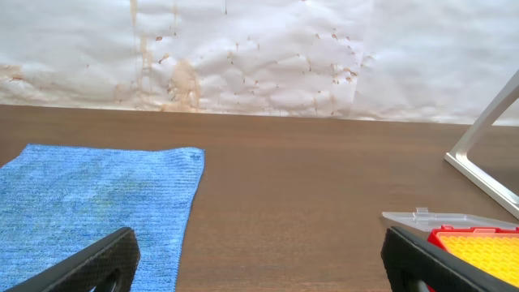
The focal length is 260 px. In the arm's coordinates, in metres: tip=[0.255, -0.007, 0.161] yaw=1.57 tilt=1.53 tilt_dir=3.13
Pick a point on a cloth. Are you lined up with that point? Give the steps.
Cloth: at (89, 202)
Going straight down, the gripper lands: below the image
Gap right in the image ≈ -0.216 m
Gap up in the image ≈ 0.184 m
Image right, in the arm's axes = (cos(yaw), sin(yaw)) = (cos(1.57), sin(1.57)) = (0.001, 1.000)
Image up, in the arm's axes = (-sin(yaw), cos(yaw)) = (-1.000, 0.001)
Move = gap right × image right + gap up × image up = -0.216 × (0.001, 1.000) + 0.184 × (-1.000, 0.001) = (-0.184, -0.216) m
Target = tip + move = (0.255, -0.007) + (-0.184, -0.216) = (0.071, -0.223) m
Distance to move = √((-0.184)² + (-0.216)²) = 0.284 m
Lined up (within 0.02 m)? 0.284 ≥ 0.02, so no
